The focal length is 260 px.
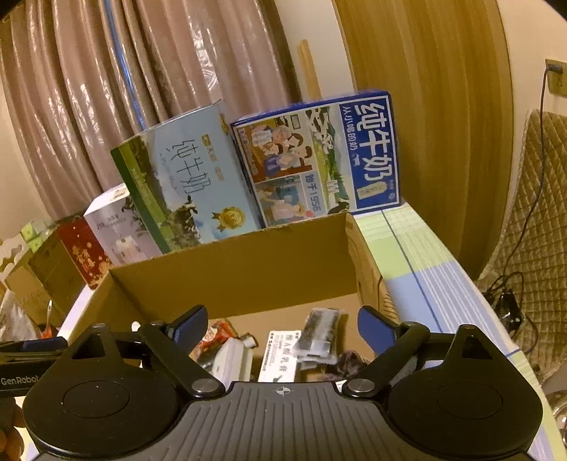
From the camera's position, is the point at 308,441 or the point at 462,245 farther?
the point at 462,245

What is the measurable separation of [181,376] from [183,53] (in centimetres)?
141.4

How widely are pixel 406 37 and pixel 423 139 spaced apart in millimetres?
242

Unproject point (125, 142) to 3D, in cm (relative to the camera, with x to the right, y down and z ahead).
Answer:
(-25.9, -17.2, 36.1)

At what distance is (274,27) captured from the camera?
0.93 m

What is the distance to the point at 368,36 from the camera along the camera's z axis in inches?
15.13

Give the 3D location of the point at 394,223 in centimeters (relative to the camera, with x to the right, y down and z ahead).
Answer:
(20.3, -4.1, 44.9)

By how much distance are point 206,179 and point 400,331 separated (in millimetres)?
398

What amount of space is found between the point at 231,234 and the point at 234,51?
1.08 metres

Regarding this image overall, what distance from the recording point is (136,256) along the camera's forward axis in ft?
1.61

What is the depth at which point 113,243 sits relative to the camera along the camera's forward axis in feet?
1.53

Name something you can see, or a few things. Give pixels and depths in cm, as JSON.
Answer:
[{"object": "dark sachet", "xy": [319, 333], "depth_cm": 27.4}, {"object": "white printed carton", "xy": [278, 358], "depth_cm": 27.0}]

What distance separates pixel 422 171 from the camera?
21.86 inches

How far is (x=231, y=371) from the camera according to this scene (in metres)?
0.23

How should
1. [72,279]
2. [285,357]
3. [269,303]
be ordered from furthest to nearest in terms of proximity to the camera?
[72,279], [269,303], [285,357]

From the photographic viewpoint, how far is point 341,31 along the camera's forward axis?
386 mm

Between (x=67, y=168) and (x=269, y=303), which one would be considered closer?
(x=269, y=303)

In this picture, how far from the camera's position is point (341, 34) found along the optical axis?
0.39 metres
